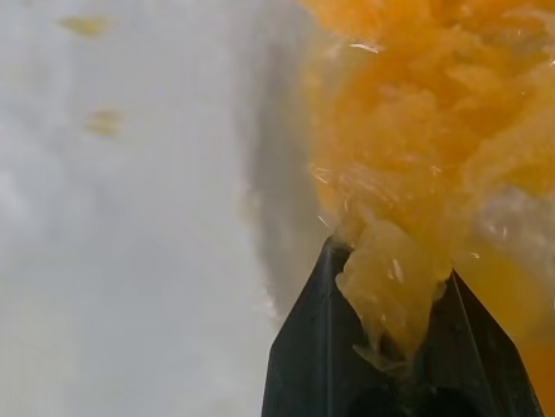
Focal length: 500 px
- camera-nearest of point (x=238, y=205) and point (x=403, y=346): point (x=403, y=346)
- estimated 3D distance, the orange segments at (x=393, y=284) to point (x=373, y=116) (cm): 3.0
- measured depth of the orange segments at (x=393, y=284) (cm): 6.8
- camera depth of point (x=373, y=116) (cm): 8.2
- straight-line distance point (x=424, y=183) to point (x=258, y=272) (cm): 5.2
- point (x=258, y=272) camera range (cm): 11.6
